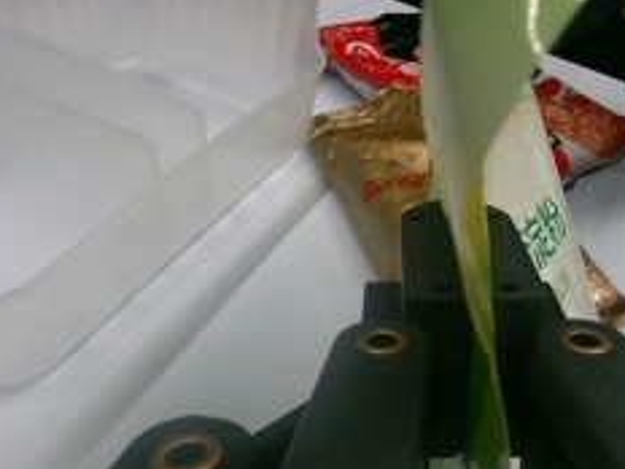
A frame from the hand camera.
### Along the optical axis, what's the offset from the spot at pixel 532,400 to the spot at pixel 251,1? Tell me briefly.
About 25.7cm further away.

### Which object has the greater depth, the spot at pixel 478,268 or the spot at pixel 130,136? Tell me briefly.
The spot at pixel 130,136 lies farther out.

### Tell me whether the spot at pixel 222,14 is closer to the camera than the spot at pixel 265,246. Yes or no?
no

